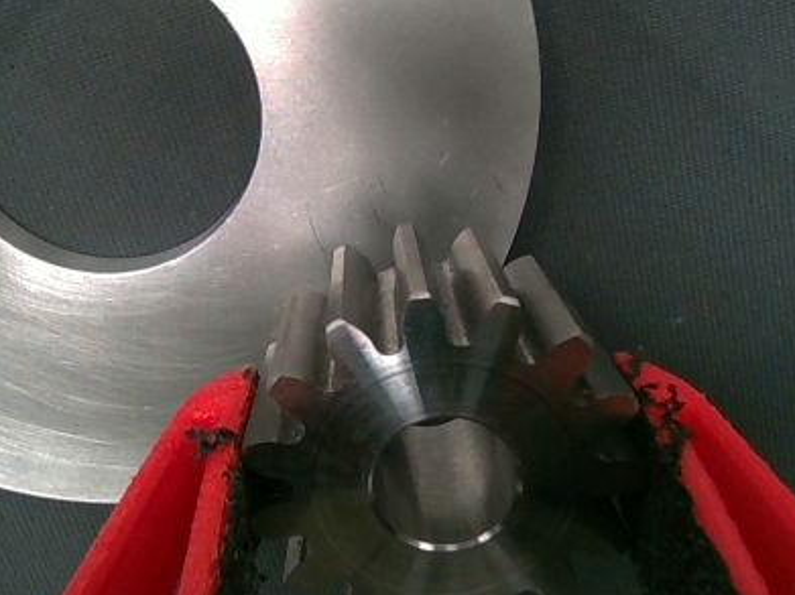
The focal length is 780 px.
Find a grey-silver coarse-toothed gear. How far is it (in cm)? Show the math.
Location: (440, 417)
Opposite edges: (273, 344), (582, 517)
Size in pixels = sqrt((582 - 273)^2 + (517 - 344)^2) = 354 px
Actual size: about 3.7 cm
Distance from the camera = focal length * actual size / size in pixels = 780 * 3.7 / 354 = 8.2 cm
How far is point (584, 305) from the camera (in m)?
0.142
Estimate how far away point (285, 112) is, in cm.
12.4
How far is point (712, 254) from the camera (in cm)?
14.3
